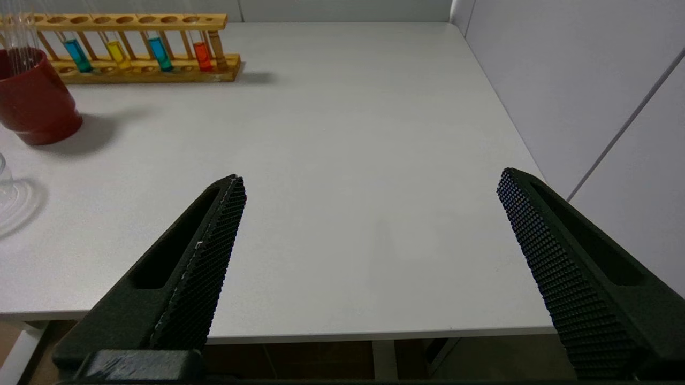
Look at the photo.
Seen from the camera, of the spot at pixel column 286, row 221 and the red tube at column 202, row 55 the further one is the red tube at column 202, row 55.
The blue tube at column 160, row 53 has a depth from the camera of 49.9 cm.
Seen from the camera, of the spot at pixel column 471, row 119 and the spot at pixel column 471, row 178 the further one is the spot at pixel column 471, row 119.
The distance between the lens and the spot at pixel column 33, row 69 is 37.7 cm.
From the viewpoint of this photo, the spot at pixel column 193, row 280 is 8.4 cm away.
